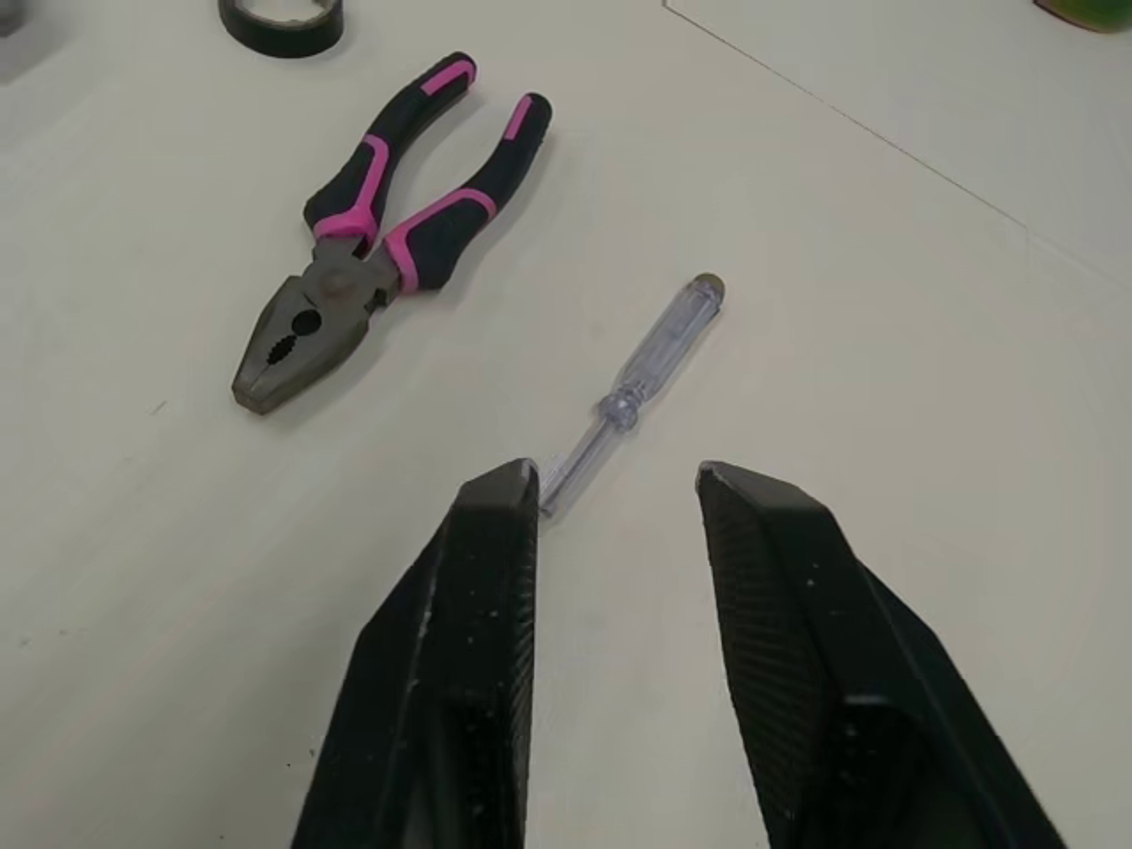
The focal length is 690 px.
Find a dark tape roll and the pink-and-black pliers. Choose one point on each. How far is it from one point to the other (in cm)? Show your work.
Dark tape roll: pixel (292, 39), depth ≈ 23.9 cm
Pink-and-black pliers: pixel (312, 326), depth ≈ 19.4 cm
Gap across the image ≈ 11.1 cm
Depth gap = 23.9 - 19.4 = 4.5 cm
Straight-line distance = √(gap across the image² + depth gap²) = √(11.1² + 4.5²) = 12.0 cm
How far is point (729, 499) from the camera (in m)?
0.085
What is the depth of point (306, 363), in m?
0.188
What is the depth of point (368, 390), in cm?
20.0
